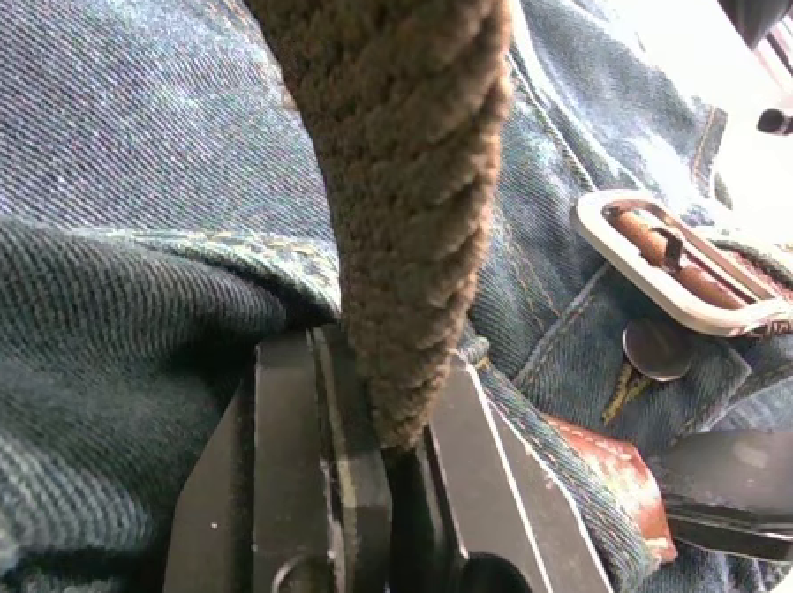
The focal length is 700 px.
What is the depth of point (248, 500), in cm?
6.2
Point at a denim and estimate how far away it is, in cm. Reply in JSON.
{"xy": [29, 198], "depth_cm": 9.7}
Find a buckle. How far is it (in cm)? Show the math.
Location: (696, 285)
Opposite edges: (584, 196), (755, 329)
Apparent span = √((755 - 584)² + (329 - 196)²) = 217 px
True span ≈ 4.5 cm
Depth = focal length × true span / apparent span = 700 × 4.5 / 217 = 14.5 cm
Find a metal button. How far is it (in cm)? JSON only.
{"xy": [657, 346], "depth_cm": 15.6}
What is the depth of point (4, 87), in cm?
10.0
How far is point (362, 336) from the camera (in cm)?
6.5
